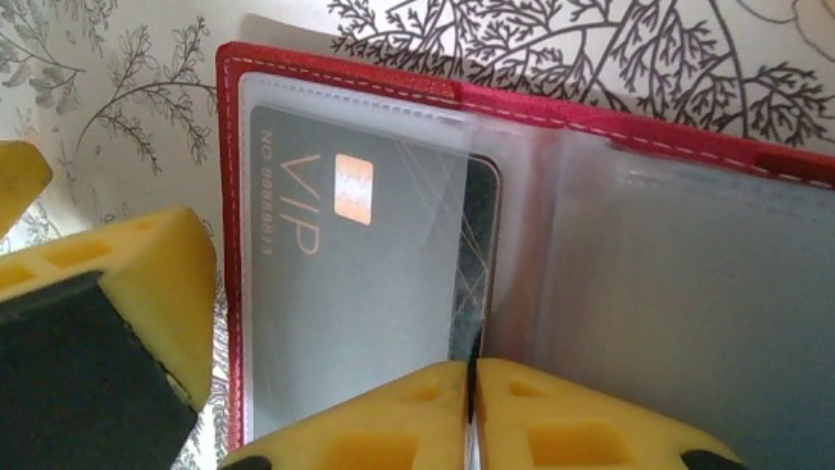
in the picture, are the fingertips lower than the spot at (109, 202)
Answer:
Yes.
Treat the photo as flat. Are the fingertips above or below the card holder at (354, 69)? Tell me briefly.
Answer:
The fingertips appear below the card holder at (354, 69) in the photo.
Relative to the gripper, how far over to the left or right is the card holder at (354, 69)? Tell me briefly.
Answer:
Probably 2.0cm to the left.
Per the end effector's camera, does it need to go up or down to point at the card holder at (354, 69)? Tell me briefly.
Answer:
Up, as the camera sees it.
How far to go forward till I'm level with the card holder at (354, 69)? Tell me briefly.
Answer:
Estimated 3.2cm.
